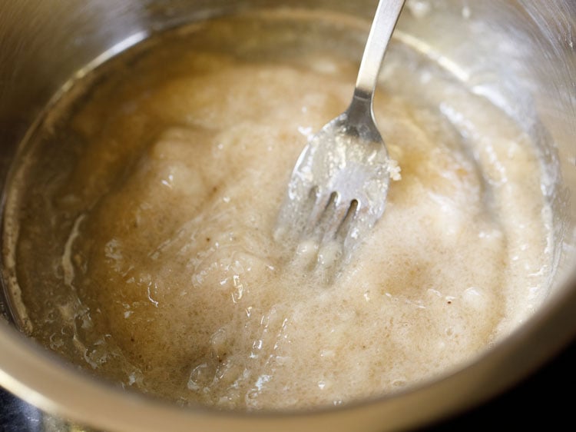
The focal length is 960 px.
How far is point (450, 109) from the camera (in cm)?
28.4
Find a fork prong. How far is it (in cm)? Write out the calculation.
Position in the image: (336, 221)
Opposite edges: (324, 242), (346, 201)
Size in the image = sqrt((346 - 324)^2 + (242 - 201)^2) = 47 px
True size ≈ 1.2 cm
Depth = focal length * true size / size in the image = 960 * 1.2 / 47 = 24.5 cm
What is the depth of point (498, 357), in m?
0.186
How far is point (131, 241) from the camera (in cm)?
24.7
